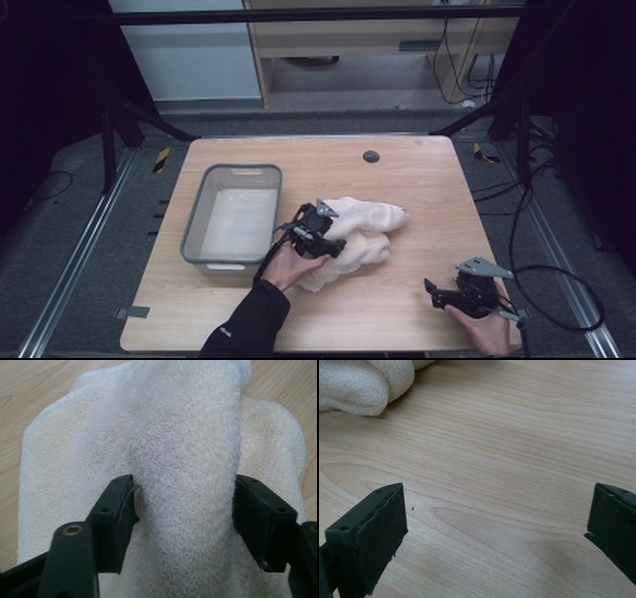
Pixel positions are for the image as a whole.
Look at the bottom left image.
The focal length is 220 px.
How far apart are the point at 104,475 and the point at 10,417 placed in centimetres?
13.5

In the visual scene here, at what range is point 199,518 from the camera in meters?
0.082

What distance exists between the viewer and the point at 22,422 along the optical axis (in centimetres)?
20.9

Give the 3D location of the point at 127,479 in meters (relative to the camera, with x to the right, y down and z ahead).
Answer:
(-0.014, 0.000, 0.101)

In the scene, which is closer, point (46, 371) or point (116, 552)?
point (116, 552)

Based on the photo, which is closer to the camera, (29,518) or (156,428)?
(156,428)

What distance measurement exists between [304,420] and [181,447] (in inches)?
7.84

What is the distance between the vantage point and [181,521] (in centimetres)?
8.4

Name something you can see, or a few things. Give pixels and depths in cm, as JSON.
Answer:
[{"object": "towel", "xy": [184, 434], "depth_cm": 9.3}]

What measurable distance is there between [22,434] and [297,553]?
9.05 inches

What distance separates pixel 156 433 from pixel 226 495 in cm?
4.4

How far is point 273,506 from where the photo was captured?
0.073m

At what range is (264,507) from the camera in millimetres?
76

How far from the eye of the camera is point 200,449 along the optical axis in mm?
89

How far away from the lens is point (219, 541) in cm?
8.2

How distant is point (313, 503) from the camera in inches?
7.40

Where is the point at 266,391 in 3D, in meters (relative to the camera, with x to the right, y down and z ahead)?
(0.120, -0.097, 0.234)

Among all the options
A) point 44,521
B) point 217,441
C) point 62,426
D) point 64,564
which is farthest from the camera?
point 62,426
